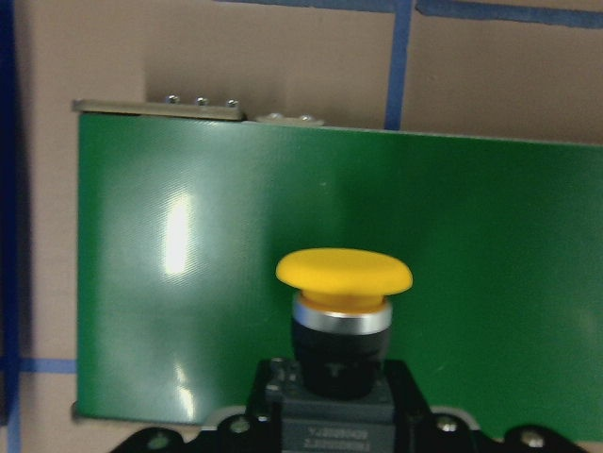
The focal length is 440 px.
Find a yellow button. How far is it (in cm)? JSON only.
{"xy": [344, 280], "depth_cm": 13.3}
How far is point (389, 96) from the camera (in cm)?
24.5
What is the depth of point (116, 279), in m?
0.199
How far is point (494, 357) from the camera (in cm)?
20.5
